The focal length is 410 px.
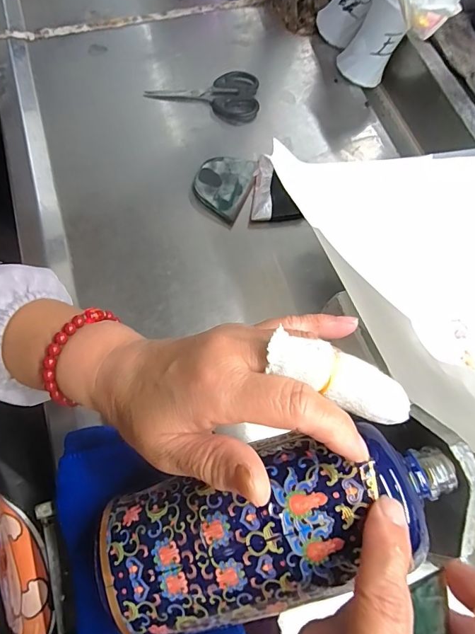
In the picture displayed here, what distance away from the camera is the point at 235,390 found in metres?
0.18

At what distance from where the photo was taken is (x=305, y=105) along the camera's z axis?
512 mm

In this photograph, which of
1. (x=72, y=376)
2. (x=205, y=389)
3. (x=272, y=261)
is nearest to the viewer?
(x=205, y=389)

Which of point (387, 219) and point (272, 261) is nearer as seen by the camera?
point (387, 219)

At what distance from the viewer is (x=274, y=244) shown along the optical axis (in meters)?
0.42

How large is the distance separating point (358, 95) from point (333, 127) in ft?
0.18

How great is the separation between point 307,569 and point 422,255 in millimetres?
271

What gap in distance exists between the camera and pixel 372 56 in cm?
50.8

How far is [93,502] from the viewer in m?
0.25

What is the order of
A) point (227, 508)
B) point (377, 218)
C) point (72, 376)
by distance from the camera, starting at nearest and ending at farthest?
point (227, 508) → point (72, 376) → point (377, 218)

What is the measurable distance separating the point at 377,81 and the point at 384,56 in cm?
3.0

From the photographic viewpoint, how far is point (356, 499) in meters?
0.19

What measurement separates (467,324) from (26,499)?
0.40 m

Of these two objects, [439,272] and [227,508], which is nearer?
[227,508]

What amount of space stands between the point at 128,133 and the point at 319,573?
46.4 cm

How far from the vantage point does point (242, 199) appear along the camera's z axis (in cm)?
43.7

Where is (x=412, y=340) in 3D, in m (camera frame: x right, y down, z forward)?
(0.097, 0.014, 0.240)

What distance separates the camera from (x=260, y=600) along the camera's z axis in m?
0.19

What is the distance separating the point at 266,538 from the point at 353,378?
85 mm

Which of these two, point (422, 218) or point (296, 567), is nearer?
point (296, 567)

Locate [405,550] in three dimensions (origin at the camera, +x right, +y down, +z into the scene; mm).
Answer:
(68, 96, 172)

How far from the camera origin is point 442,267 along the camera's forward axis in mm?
364

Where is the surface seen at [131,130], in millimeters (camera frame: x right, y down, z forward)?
(-125, -214, 473)
